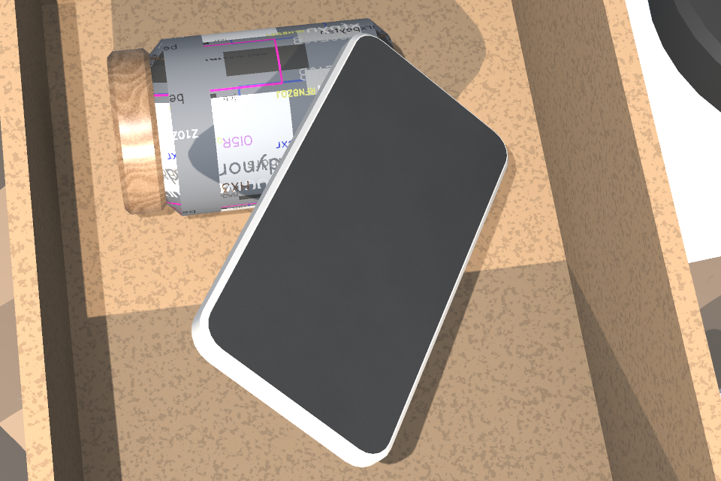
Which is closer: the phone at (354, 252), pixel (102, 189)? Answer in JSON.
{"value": "phone at (354, 252)"}
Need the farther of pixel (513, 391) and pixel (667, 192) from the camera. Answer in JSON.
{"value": "pixel (513, 391)"}
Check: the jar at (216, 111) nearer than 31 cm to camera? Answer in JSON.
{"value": false}
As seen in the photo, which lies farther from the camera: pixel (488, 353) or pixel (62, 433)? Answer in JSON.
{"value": "pixel (488, 353)"}
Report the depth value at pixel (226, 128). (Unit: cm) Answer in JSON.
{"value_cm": 57.3}
